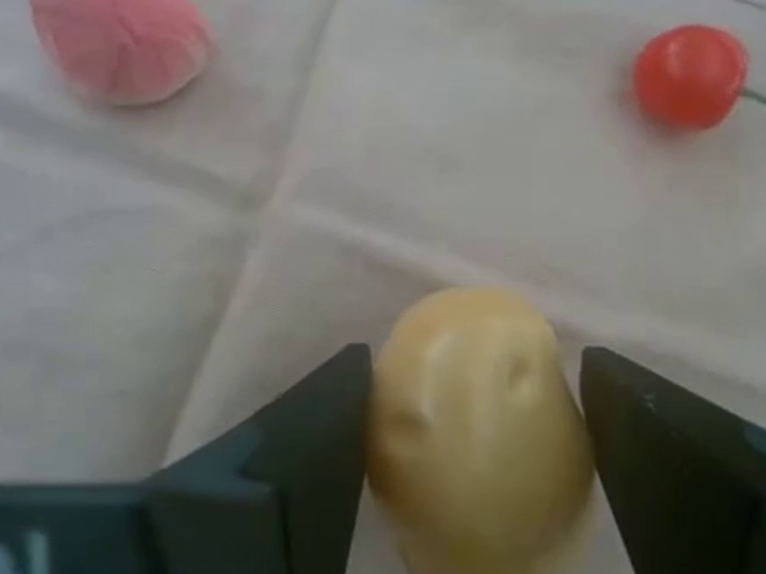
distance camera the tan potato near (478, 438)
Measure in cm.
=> 8.8
